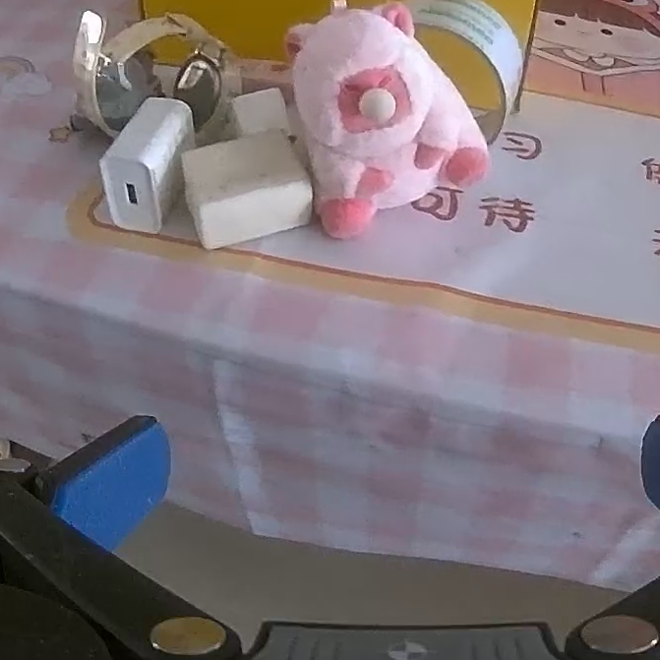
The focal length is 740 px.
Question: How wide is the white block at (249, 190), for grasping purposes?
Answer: Best guess: 5.4 cm.

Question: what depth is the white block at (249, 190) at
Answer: Around 31.2 cm.

